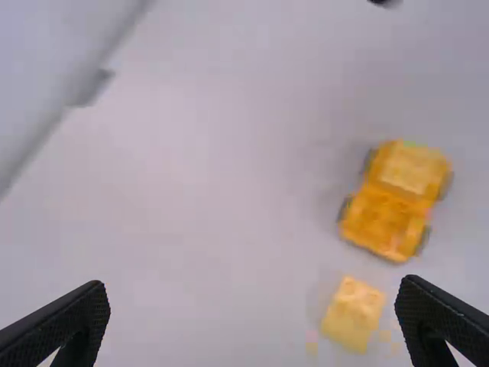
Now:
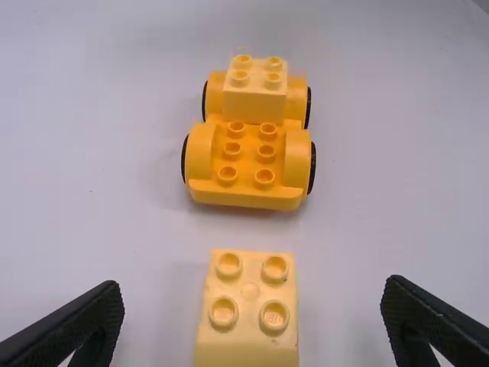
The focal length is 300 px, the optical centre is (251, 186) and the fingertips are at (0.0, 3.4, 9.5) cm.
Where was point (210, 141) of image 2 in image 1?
[361, 209]
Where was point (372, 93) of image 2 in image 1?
out of view
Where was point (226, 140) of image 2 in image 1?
[372, 208]
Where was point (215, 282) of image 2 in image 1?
[340, 293]
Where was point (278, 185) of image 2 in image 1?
[393, 250]
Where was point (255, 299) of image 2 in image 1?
[357, 308]
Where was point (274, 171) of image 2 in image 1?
[394, 240]
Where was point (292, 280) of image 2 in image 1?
[378, 307]
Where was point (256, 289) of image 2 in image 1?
[359, 304]
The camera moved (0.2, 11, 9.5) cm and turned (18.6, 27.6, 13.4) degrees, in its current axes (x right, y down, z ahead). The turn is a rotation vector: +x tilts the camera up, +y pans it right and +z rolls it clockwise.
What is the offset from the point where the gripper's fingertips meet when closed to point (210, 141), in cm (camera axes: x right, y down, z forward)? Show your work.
In image 1: (361, 209)
Lens distortion: small
Without the rotation = (361, 209) rotated by (-18.6, -27.6, -13.4) degrees = (228, 299)
Parallax in y = 299 - 141 = 158 px
Pixels from centre = 299 - 186 = 113 px
Depth = (focal length · move down - pixels from centre · move ahead) / parallax = (300 · 11 - 113 · 9.5) / 158 = (3300 - 1073.5) / 158 = 2226.5 / 158 = 14.1 cm
Right of the camera = (x - centre x) · depth / focal length = (210 - 251) · 14.1 / 300 = -1.9 cm
Down from the camera = (y - centre y) · depth / focal length = (141 - 186) · 14.1 / 300 = -2.1 cm
Offset = (right, down, depth) - fingertips = (-1.9, -2.1, 14.1) - (0.0, 3.4, 9.5) = (-1.9, -5.5, 4.6) cm
Would closing now pinch that exact spot? no
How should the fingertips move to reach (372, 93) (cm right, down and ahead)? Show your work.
In image 1: out of view, so can't triangulate
Depth by eye ≈ 21.8 cm
Right of the camera = (x - centre x) · depth / focal length = (372 - 251) · 21.8 / 300 = 8.8 cm
Down from the camera = (y - centre y) · depth / focal length = (93 - 186) · 21.8 / 300 = -6.8 cm
Offset = (right, down, depth) - fingertips = (8.8, -6.8, 21.8) - (0.0, 3.4, 9.5) = (8.8, -10.2, 12.3) cm
Would closing now pinch that exact spot? no
